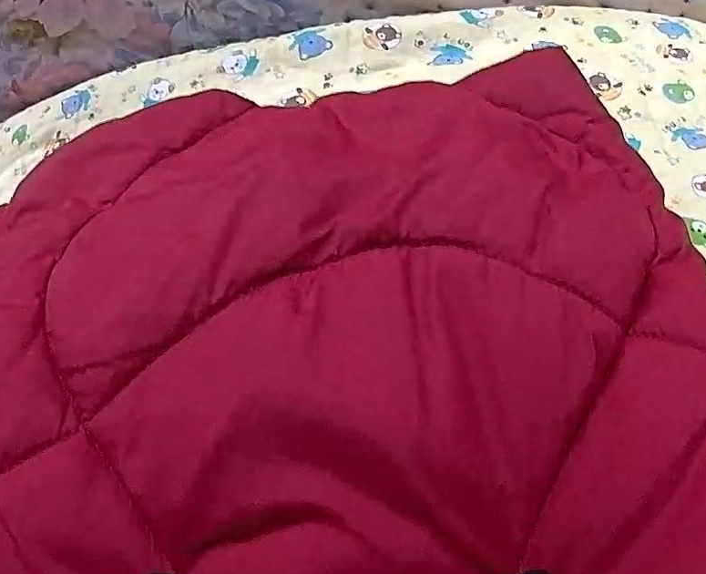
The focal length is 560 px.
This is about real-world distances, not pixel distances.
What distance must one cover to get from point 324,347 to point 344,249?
0.113 ft

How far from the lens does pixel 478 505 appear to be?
0.350ft

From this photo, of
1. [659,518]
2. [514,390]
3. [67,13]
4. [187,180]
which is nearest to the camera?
[659,518]

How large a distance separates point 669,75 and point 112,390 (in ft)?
1.377

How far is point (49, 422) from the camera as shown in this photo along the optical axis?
0.128 meters

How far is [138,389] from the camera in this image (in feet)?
0.425

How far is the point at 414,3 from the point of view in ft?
1.490

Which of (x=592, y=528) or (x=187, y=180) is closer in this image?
(x=592, y=528)

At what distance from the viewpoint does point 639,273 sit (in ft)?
0.466

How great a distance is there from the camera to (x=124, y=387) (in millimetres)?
132

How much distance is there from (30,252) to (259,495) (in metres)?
0.130

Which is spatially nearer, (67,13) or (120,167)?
(120,167)

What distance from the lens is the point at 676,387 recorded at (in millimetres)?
114

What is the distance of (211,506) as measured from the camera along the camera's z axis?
11.1cm

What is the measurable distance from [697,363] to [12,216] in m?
0.242

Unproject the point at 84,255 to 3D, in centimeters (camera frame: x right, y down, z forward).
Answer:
(-8.4, -1.4, 16.4)

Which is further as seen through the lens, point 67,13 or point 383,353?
point 67,13

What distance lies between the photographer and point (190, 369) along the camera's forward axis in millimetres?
130

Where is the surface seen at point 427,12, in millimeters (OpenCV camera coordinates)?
(65, -251, 460)

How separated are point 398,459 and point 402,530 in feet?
0.048

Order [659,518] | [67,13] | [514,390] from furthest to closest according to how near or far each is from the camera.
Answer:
1. [67,13]
2. [514,390]
3. [659,518]

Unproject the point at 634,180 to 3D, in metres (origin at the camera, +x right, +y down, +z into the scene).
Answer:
(0.093, -0.041, 0.172)

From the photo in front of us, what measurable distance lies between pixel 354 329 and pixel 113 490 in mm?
68
